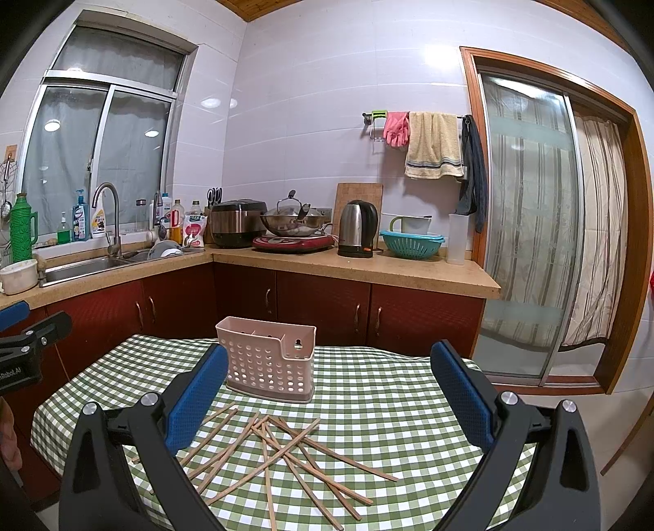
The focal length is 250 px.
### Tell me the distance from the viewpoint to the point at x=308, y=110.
51.8 in

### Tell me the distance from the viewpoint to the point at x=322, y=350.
26.4 in

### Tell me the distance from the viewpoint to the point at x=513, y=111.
39.8 in

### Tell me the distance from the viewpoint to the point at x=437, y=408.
16.4 in

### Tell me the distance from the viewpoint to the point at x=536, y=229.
44.5 in

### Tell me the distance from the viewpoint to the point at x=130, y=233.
42.6 in

